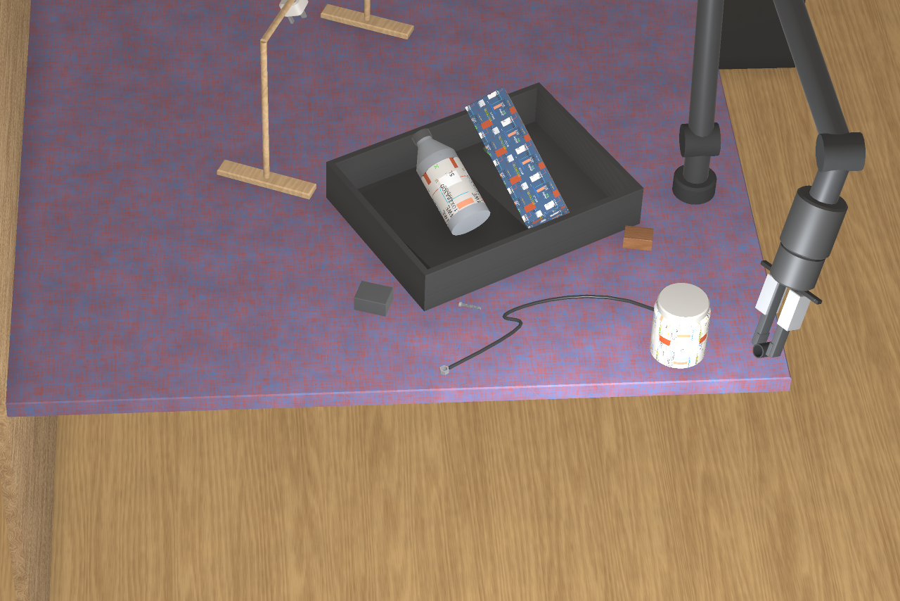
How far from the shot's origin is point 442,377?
3.936m

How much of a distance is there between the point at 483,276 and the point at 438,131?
308 millimetres

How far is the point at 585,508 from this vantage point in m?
4.755

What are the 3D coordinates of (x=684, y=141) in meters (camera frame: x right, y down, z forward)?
(0.368, -0.250, 4.156)

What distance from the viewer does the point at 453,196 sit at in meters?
4.074

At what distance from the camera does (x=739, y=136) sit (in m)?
5.513

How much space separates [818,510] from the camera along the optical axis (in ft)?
15.644

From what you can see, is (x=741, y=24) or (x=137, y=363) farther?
(x=741, y=24)

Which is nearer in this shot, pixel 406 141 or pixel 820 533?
pixel 406 141

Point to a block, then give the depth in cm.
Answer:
[638, 238], 413.8 cm

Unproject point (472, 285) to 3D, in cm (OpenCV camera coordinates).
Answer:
(3.4, -2.3, 406.1)

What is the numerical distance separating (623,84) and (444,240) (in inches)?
20.65

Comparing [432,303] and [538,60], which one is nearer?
[432,303]

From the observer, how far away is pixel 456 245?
410.3 centimetres

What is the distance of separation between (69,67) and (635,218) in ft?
3.272

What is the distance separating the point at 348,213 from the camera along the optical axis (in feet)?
13.652

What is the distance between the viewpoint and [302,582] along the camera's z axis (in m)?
4.611

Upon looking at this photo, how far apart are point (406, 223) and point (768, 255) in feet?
4.332
